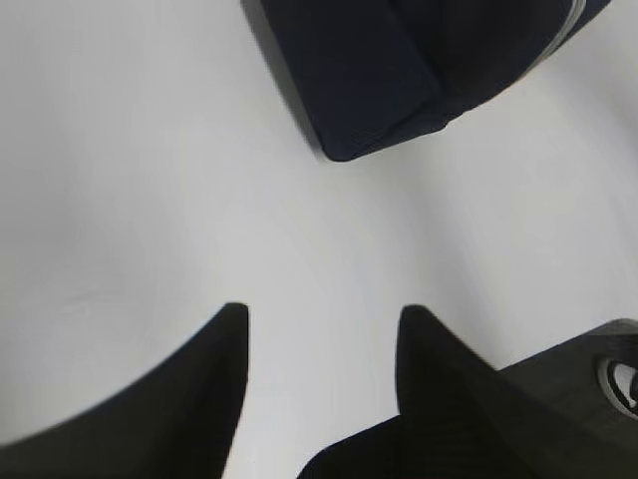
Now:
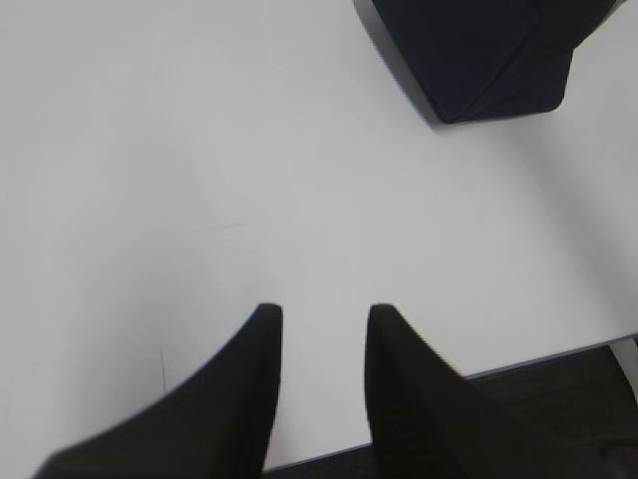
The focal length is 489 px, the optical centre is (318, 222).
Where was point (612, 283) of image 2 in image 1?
[464, 332]
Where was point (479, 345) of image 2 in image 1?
[353, 410]
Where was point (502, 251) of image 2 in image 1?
[376, 309]
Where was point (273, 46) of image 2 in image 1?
[117, 38]
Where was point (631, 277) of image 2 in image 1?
[479, 325]
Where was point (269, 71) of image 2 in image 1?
[116, 79]
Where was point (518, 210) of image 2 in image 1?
[392, 261]
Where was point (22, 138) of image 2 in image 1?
out of view
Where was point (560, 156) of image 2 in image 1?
[432, 196]
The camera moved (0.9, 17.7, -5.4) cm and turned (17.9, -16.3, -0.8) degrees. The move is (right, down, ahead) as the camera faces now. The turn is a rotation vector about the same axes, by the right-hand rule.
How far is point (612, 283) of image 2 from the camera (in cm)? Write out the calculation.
In image 1: (464, 332)
Lens distortion: small
Corrected for the turn = (464, 332) rotated by (-17.9, 16.3, 0.8) degrees = (670, 550)
Disparity in y = 550 − 283 = 267 px
Pixels from centre = 550 − 222 = 328 px
Depth = (focal length × move down − pixels from centre × move ahead) / disparity = (489 × 17.7 − 328 × (-5.4)) / 267 = (8655.3 − (-1771.2)) / 267 = 10426.5 / 267 = 39.1 cm
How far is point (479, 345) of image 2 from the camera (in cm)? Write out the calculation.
In image 1: (353, 410)
Lens distortion: small
Corrected for the turn = (353, 410) rotated by (-17.9, 16.3, 0.8) degrees = (520, 643)
Disparity in y = 643 − 345 = 298 px
Pixels from centre = 643 − 222 = 421 px
Depth = (focal length × move down − pixels from centre × move ahead) / disparity = (489 × 17.7 − 421 × (-5.4)) / 298 = (8655.3 − (-2273.4)) / 298 = 10928.7 / 298 = 36.7 cm
